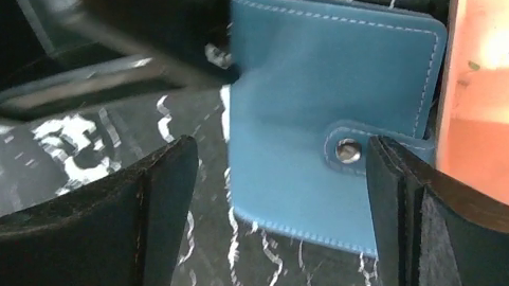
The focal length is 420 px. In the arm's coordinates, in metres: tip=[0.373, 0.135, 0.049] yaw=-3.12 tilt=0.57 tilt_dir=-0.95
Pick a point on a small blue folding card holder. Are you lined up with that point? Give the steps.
Small blue folding card holder: pixel (334, 70)
Where the gripper would land: (293, 126)
Error right in the picture ≈ 0.016 m
Error up in the picture ≈ 0.025 m
Picture right, in the arm's axes = (cos(yaw), sin(yaw)) = (cos(-3.12), sin(-3.12)) = (-1.000, -0.022)
Picture up, in the arm's axes = (-sin(yaw), cos(yaw)) = (0.022, -1.000)
Move = error right × picture right + error up × picture up = 0.016 × (-1.000, -0.022) + 0.025 × (0.022, -1.000) = (-0.015, -0.025) m
New position = tip + move = (0.373, 0.135) + (-0.015, -0.025) = (0.358, 0.110) m
Length of the move = √((-0.015)² + (-0.025)²) = 0.029 m
Lined up (within 0.02 m)? 0.029 ≥ 0.02, so no
